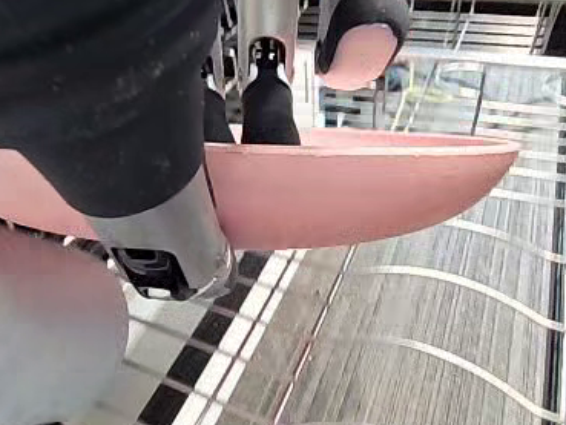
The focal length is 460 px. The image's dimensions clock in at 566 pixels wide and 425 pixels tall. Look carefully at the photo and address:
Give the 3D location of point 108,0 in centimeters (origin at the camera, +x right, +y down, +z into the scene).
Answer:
(-1.9, -2.3, 4.8)

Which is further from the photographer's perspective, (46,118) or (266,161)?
(266,161)

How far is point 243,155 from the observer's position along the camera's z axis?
96mm

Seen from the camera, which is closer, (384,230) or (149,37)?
(149,37)

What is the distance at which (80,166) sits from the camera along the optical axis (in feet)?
0.21

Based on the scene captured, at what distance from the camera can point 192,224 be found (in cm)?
8.6

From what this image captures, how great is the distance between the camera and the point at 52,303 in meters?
0.14

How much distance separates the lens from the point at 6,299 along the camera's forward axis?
124 millimetres

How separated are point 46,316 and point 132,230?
0.264 feet

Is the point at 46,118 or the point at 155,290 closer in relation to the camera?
the point at 46,118

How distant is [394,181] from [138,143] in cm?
5.6

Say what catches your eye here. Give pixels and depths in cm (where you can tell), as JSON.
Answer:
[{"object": "rack wires", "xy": [457, 338]}, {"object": "plate", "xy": [367, 189], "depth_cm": 10.0}]

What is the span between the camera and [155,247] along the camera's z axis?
8.4cm

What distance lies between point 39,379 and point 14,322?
0.081 ft

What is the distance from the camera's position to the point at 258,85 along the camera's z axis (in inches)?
5.77

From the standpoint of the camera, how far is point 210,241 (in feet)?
0.31

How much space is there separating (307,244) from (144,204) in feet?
0.17

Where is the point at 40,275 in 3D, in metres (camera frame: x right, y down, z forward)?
(-0.077, 0.020, 0.137)
